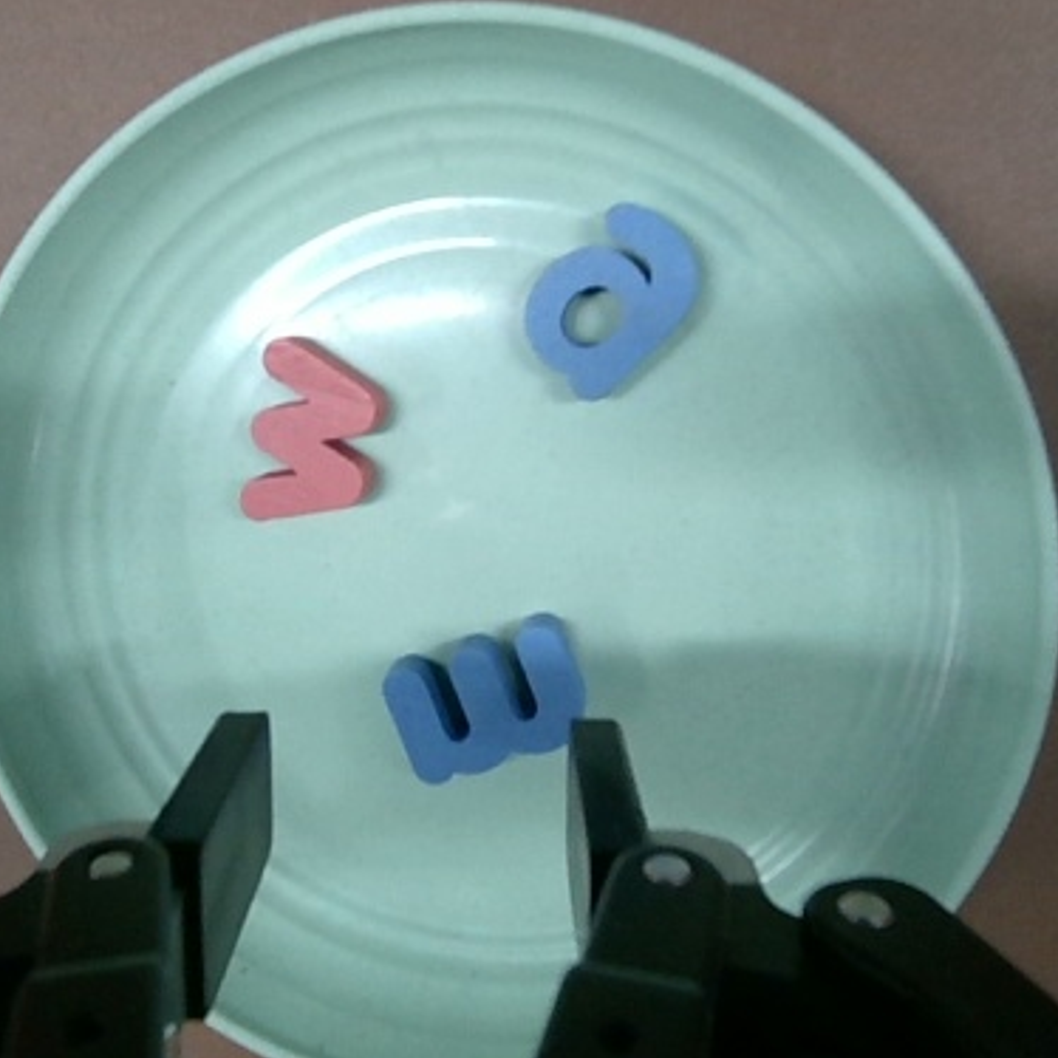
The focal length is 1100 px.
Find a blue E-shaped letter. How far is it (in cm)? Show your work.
Pixel: (482, 694)
Edges: (397, 730), (578, 672)
Span in the image = sqrt((578 - 397)^2 + (730 - 672)^2) = 190 px
True span: about 3.7 cm
Depth = focal length * true span / span in the image = 1100 * 3.7 / 190 = 21.4 cm
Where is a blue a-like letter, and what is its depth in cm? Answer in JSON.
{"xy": [618, 304], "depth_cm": 20.1}
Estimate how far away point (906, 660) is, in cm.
19.6
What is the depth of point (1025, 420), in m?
0.171
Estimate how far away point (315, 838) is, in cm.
22.5
